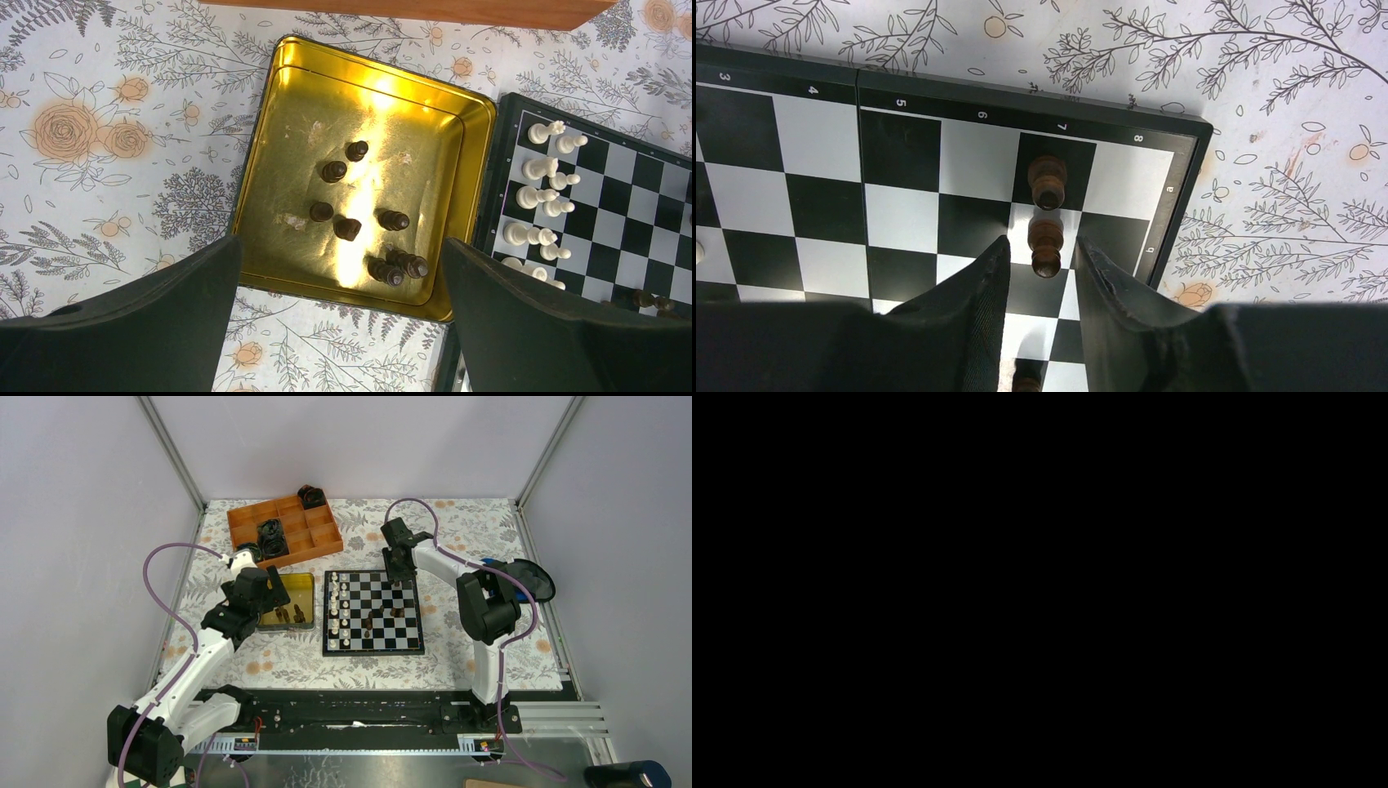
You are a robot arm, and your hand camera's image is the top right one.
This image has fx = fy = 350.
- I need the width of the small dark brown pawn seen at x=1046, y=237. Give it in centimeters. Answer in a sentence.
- The span of the small dark brown pawn seen at x=1046, y=237 from edge to edge is 1.2 cm.
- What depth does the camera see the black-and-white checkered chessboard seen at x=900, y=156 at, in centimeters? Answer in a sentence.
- The range from the camera to the black-and-white checkered chessboard seen at x=900, y=156 is 14.5 cm.
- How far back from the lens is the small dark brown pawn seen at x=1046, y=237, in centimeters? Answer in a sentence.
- The small dark brown pawn seen at x=1046, y=237 is at a depth of 15.0 cm.
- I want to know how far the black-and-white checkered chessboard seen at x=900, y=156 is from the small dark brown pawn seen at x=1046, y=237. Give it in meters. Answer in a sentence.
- The small dark brown pawn seen at x=1046, y=237 lies at a distance from the black-and-white checkered chessboard seen at x=900, y=156 of about 0.069 m.
